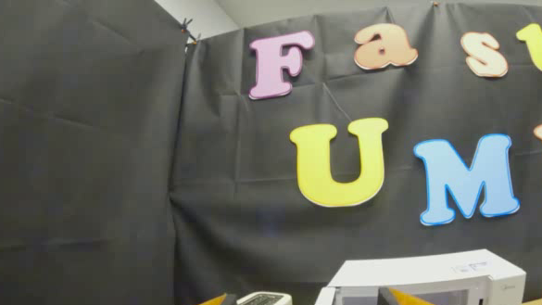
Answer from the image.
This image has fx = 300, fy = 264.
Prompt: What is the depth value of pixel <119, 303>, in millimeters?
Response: It's about 773 millimeters away.

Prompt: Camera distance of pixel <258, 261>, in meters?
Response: About 0.971 meters from the camera.

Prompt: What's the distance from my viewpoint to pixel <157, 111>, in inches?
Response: Its depth is about 45.8 inches.

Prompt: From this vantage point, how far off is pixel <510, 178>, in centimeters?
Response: Roughly 77.0 centimeters.

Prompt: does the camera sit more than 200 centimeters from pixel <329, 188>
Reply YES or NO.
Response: NO

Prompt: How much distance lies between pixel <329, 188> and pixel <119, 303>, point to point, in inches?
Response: approx 33.6 inches

